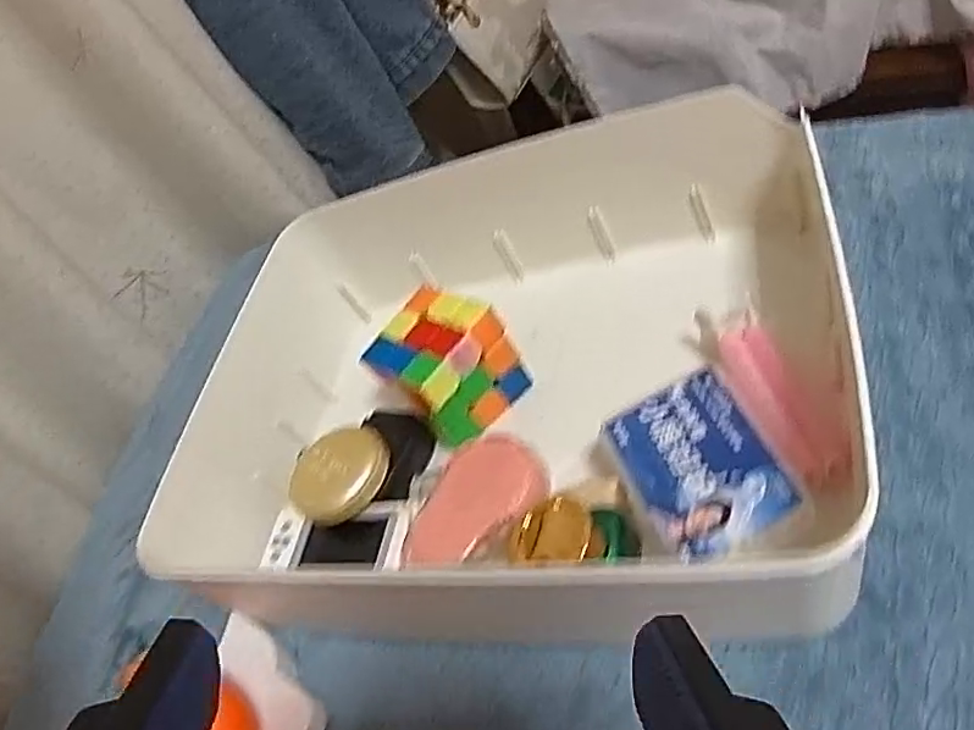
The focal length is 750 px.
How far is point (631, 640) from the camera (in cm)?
26.8
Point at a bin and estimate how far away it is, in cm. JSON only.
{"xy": [541, 609], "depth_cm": 24.9}
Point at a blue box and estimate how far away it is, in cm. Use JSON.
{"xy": [699, 469], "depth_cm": 26.6}
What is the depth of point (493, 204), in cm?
40.1
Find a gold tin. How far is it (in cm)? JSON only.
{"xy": [339, 477], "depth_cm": 36.3}
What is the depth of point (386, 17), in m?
0.726
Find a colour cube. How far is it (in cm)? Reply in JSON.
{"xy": [446, 361], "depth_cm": 34.9}
